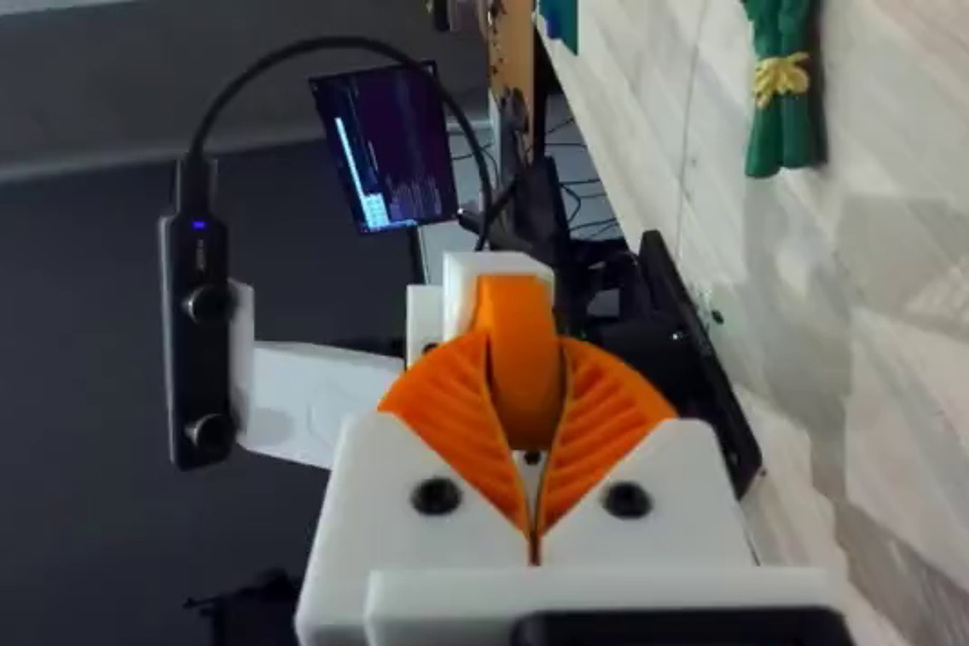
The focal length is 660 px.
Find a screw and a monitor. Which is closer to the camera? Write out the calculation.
Screw: at (438, 492), depth ~ 14.2 cm
Monitor: at (381, 107), depth ~ 203.3 cm
Compare the depths: 14.2 < 203.3
Answer: screw
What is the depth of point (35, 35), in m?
2.910
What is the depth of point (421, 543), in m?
0.129
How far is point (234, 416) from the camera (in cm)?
33.8
